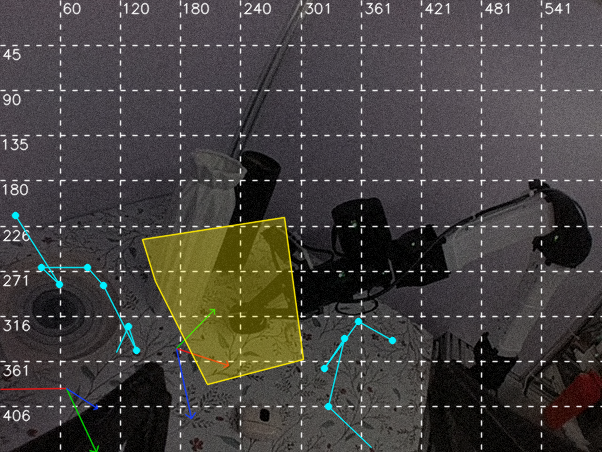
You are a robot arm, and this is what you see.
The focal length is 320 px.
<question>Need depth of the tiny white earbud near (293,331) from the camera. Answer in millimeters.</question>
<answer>About 515 mm from the camera.</answer>
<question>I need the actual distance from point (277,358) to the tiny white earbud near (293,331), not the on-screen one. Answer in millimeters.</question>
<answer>I'd say 66 mm.</answer>
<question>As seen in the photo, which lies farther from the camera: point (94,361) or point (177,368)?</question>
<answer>I'd go with point (177,368).</answer>
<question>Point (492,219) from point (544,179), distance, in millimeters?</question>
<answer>Somewhere around 344 mm.</answer>
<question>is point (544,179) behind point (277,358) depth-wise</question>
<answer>Yes</answer>
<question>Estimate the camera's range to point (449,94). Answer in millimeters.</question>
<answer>About 615 mm.</answer>
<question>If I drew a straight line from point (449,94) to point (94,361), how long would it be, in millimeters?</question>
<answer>About 793 mm apart.</answer>
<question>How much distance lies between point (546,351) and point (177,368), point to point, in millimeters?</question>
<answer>It's about 864 mm.</answer>
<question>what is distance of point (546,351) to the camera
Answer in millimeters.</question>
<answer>Roughly 621 mm from the viewpoint.</answer>
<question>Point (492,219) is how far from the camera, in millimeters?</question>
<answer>The camera is 383 mm from point (492,219).</answer>
